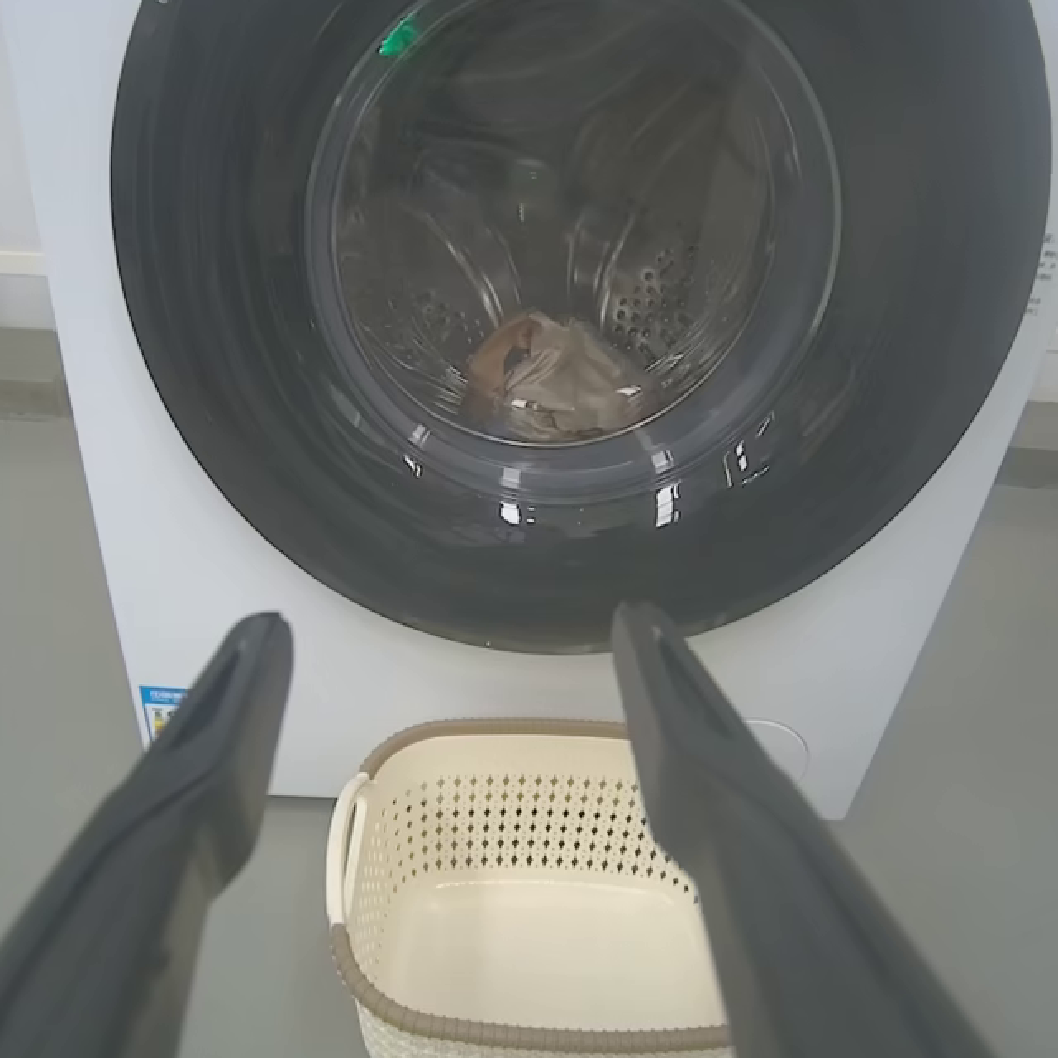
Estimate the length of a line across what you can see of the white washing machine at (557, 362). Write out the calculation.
True span: about 56.5 cm
Endpoints: (65, 362), (1037, 362)
Apparent span = 1037 - 65 = 972 px
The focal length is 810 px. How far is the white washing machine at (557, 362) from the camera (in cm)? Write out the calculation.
Depth = focal length * true span / apparent span = 810 * 56.5 / 972 = 47.1 cm
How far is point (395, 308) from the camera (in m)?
0.508
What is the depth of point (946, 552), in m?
0.522
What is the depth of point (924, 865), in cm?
62.6
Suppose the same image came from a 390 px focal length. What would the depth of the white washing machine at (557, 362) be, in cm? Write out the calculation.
Depth = focal length * true span / apparent span = 390 * 56.5 / 972 = 22.7 cm
